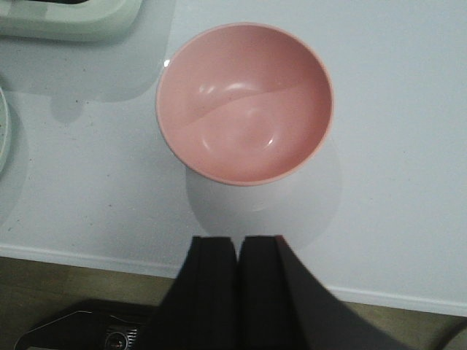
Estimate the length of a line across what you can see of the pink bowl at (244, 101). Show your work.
Actual size ≈ 13.4 cm
Edge pixels: (156, 104), (331, 104)
Apparent size = 331 − 156 = 175 px
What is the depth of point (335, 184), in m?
0.312
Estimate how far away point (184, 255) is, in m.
0.298
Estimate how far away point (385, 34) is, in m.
0.353
